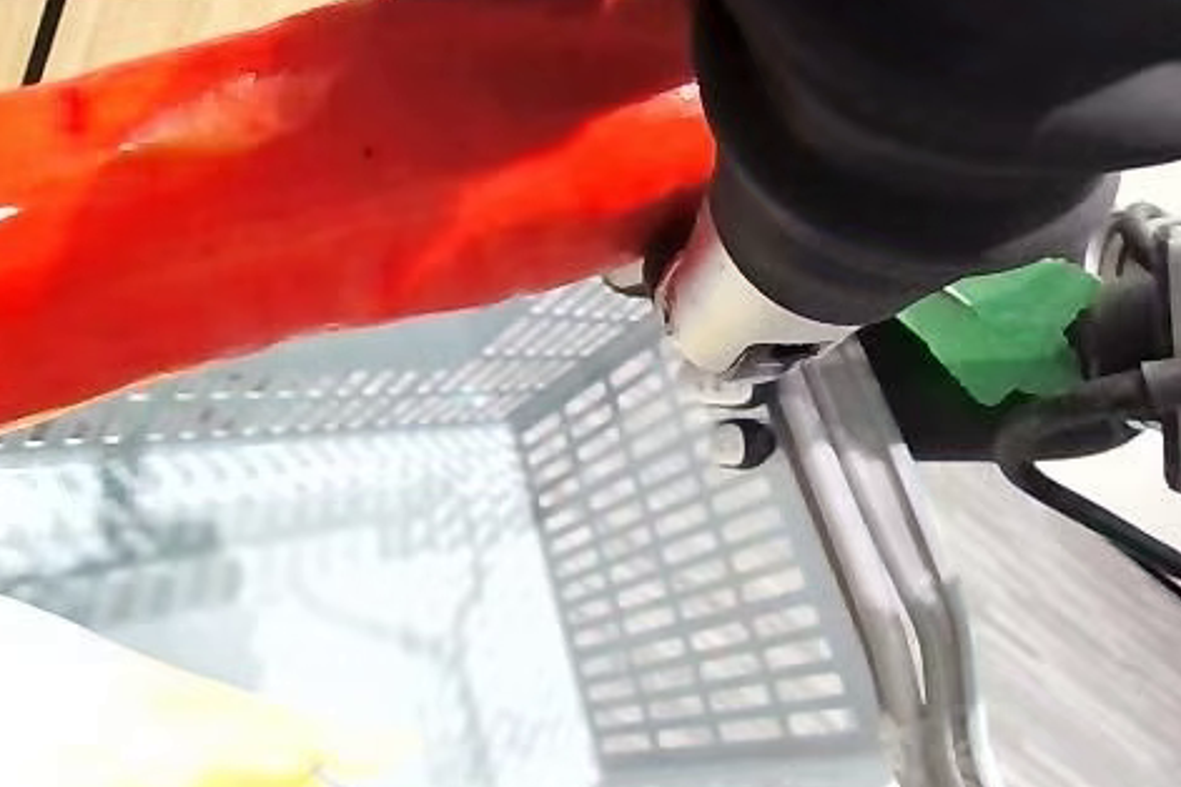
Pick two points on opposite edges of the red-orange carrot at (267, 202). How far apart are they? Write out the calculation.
Physical span ≈ 4.2 cm
Edges: (226, 37), (299, 331)
Apparent span = √((299 − 226)² + (331 − 37)²) = 303 px
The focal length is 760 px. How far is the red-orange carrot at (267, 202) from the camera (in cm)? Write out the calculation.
Depth = focal length × physical span / apparent span = 760 × 4.2 / 303 = 10.5 cm
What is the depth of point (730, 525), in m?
0.361
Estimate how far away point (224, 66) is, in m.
0.103
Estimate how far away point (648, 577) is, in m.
0.389
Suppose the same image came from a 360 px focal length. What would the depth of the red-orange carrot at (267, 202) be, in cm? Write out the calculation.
Depth = focal length × physical span / apparent span = 360 × 4.2 / 303 = 5.0 cm
